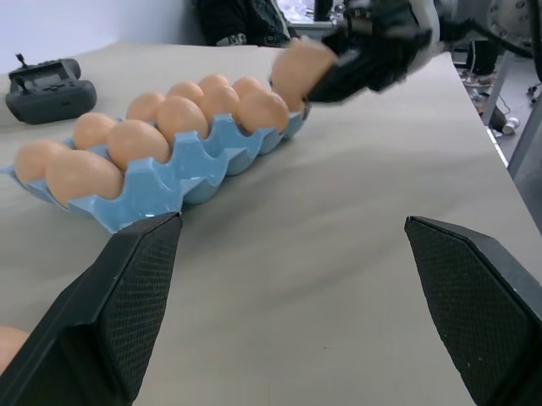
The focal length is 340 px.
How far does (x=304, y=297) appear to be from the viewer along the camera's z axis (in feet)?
0.630

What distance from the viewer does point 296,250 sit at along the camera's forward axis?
0.737 ft

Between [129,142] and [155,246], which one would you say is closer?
[155,246]

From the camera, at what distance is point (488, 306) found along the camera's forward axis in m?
0.066

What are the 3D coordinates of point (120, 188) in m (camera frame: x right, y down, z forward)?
(-0.099, -0.011, 0.228)

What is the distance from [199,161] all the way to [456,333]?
0.200 metres

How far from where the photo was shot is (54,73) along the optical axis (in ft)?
1.588

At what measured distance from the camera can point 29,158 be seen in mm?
223

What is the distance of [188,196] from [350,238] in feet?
0.378

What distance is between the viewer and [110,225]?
0.212 m

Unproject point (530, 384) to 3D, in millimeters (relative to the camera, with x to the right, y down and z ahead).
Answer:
(45, 31, 57)

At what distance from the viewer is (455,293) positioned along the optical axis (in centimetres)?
7.6

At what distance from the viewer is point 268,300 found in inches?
7.52

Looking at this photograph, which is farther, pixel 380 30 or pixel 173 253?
pixel 380 30

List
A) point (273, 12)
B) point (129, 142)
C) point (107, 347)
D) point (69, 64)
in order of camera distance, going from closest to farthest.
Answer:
point (107, 347)
point (129, 142)
point (69, 64)
point (273, 12)

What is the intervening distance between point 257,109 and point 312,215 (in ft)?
0.316

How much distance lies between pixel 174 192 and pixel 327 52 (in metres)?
0.152

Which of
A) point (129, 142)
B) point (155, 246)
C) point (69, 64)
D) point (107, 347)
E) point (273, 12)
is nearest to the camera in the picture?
point (107, 347)

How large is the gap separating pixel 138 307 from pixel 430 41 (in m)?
0.265

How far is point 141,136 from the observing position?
231mm

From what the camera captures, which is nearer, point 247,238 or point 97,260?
point 97,260

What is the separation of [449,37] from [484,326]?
27.4 cm

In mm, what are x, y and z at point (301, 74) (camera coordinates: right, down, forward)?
(27, -100, 259)
